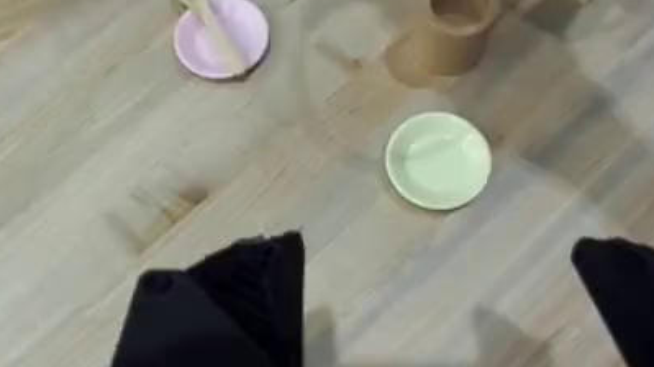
### What distance is point [94, 95] from the camera at, in mm? Write numbers in words.
Four hundred ninety-five millimetres

### the depth at the container located at [458, 22], in mm? Write numbers in words.
Four hundred eighty-five millimetres

### How far is point [369, 67] from me, looking through this camera, in mm? Write numbers in words.
Four hundred ninety-eight millimetres

### Give the depth of point [404, 176] relative to the camera. (in mm) Write numbers in words.
Four hundred fifty-nine millimetres

### Compute the depth of point [631, 215] in camera coordinates. (in mm) Write numbers in words.
Four hundred fifty-two millimetres

### Roughly how far is point [94, 95] from the container located at [458, 22] in the actual scene, in mm? Write numbers in words.
Three hundred three millimetres

### From point [100, 256], how far is point [358, 244], in mm? Write numbers in words.
One hundred ninety-six millimetres

